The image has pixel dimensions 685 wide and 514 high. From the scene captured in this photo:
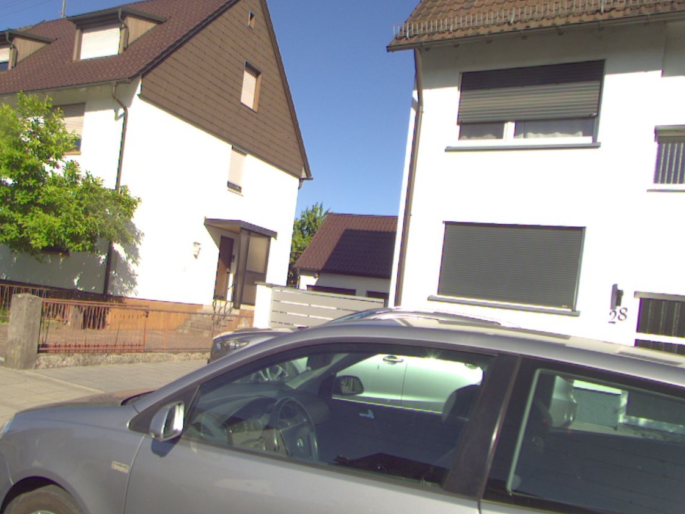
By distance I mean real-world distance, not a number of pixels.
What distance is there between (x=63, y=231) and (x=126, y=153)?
4.42m

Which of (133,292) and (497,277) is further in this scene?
(133,292)

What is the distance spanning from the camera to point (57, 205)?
1118 cm

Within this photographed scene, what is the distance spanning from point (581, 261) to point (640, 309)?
126 cm

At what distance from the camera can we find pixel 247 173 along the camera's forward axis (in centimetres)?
2019

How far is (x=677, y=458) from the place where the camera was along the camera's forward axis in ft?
8.84

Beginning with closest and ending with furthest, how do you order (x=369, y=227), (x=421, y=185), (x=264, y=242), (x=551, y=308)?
(x=551, y=308) → (x=421, y=185) → (x=264, y=242) → (x=369, y=227)

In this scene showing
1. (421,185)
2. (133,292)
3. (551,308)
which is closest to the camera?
(551,308)

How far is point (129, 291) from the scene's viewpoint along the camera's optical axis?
606 inches

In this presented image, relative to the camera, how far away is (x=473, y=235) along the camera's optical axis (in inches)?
454

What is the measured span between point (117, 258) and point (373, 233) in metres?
14.8

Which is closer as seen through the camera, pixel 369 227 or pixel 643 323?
pixel 643 323

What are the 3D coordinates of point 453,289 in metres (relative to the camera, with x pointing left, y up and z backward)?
(-2.01, -0.59, -11.55)

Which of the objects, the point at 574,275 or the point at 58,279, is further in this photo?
the point at 58,279

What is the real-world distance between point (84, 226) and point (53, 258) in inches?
204

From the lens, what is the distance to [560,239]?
1094cm

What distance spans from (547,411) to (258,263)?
680 inches

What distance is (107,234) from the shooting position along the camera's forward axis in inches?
494

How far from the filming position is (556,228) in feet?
36.1

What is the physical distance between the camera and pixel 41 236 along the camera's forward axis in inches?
458

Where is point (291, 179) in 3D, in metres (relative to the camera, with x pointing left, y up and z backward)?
(1.97, 2.78, -22.93)

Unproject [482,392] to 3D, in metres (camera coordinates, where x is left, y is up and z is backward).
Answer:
(-0.48, -0.45, -2.16)

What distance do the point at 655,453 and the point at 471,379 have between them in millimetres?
1360
